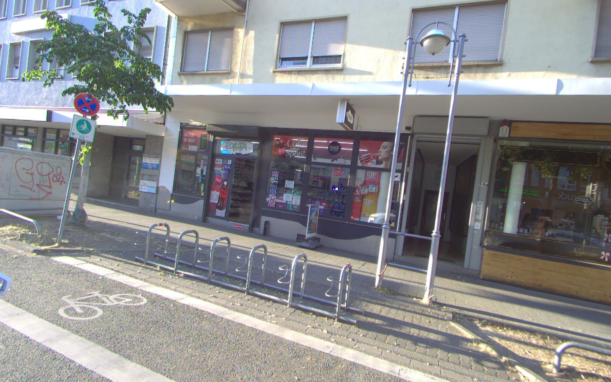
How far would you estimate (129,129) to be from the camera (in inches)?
424

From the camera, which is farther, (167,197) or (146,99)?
(167,197)

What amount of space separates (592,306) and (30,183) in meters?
13.3

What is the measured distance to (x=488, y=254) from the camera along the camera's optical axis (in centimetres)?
735

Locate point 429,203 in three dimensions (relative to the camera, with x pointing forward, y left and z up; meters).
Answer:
(13.47, -5.27, -0.16)

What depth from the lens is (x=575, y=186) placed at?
1463 centimetres

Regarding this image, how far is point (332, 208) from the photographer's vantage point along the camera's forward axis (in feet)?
33.6

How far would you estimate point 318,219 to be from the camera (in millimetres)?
9027

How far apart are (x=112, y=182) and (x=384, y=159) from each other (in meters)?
12.2

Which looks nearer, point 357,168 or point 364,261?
point 364,261

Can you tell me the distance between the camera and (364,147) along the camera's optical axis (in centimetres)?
866

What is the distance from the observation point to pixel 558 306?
6020 mm

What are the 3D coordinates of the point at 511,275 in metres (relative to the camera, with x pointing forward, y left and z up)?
(7.17, -4.66, -1.66)

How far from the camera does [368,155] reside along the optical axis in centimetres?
862

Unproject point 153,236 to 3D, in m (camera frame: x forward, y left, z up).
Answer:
(7.62, 3.73, -0.87)

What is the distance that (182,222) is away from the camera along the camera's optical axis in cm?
1018

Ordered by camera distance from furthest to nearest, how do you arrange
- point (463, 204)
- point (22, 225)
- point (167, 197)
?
point (167, 197)
point (463, 204)
point (22, 225)

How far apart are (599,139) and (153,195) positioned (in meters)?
13.0

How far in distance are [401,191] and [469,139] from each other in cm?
200

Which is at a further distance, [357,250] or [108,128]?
[108,128]

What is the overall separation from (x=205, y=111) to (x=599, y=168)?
1065cm

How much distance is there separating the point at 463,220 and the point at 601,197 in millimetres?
8865

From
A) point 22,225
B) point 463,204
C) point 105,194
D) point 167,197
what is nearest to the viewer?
point 22,225
